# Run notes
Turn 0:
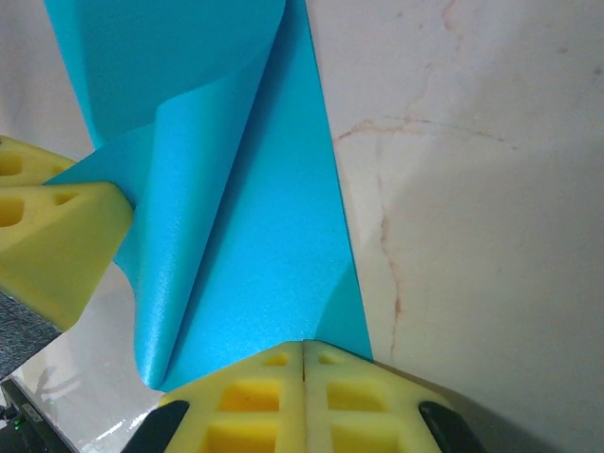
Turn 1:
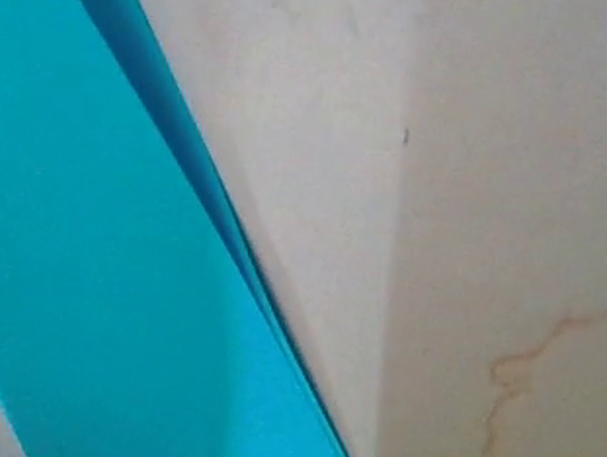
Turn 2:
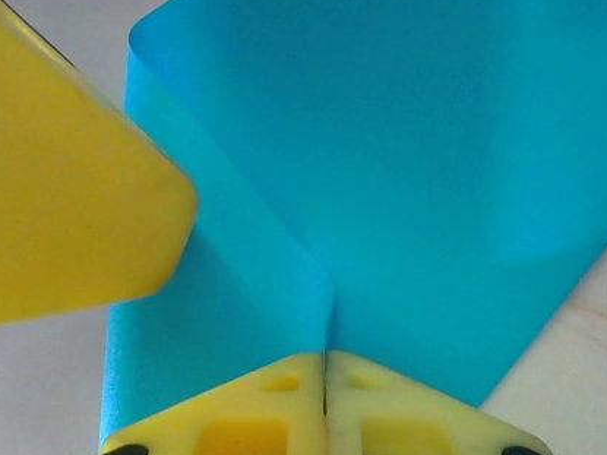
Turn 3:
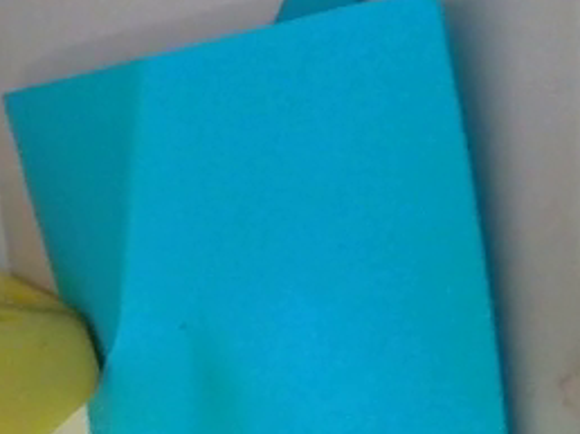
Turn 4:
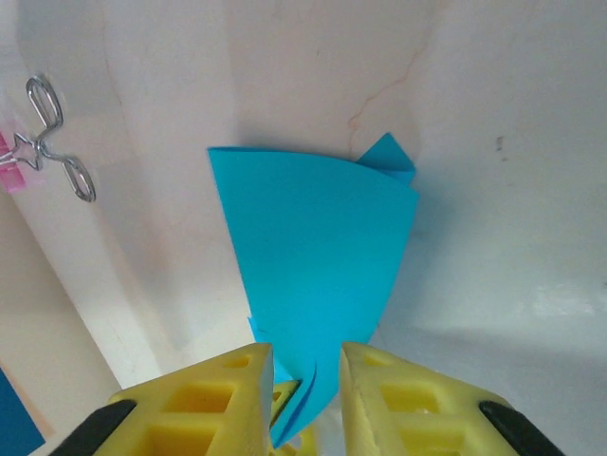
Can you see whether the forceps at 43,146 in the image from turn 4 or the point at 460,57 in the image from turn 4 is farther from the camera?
the forceps at 43,146 in the image from turn 4
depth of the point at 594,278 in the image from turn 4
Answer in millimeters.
~87 millimetres
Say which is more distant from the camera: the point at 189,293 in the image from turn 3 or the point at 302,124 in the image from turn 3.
the point at 189,293 in the image from turn 3
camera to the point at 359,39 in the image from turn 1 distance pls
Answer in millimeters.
~72 millimetres
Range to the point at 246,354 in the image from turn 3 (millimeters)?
~128 millimetres
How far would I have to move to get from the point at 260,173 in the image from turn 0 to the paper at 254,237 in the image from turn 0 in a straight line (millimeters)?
~17 millimetres
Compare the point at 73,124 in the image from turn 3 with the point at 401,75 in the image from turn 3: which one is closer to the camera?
the point at 401,75 in the image from turn 3
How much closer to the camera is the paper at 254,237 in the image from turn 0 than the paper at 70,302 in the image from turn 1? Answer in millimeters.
39 millimetres
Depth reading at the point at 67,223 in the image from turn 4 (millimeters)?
~439 millimetres
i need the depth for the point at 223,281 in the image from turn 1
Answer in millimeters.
~98 millimetres
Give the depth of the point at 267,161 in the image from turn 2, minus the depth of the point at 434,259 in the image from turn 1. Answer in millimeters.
38 millimetres
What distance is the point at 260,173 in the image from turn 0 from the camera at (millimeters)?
~84 millimetres
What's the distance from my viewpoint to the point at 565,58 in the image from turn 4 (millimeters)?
~74 millimetres
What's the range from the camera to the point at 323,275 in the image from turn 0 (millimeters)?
~82 millimetres
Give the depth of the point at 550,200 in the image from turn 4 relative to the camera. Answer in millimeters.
~86 millimetres
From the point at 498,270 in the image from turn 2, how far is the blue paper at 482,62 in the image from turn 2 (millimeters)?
~35 millimetres
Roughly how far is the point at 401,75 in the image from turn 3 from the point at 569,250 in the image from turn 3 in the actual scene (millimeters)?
~26 millimetres
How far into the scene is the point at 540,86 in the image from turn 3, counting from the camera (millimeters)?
~89 millimetres
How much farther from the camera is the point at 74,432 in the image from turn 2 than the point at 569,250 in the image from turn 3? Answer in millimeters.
31 millimetres
